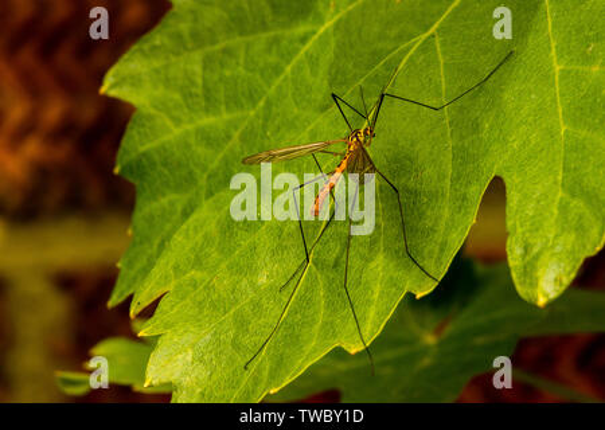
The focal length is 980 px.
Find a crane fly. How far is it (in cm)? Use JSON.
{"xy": [347, 164], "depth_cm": 13.4}
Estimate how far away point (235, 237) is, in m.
0.135
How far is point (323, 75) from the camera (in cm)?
14.2
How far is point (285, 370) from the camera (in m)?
0.126
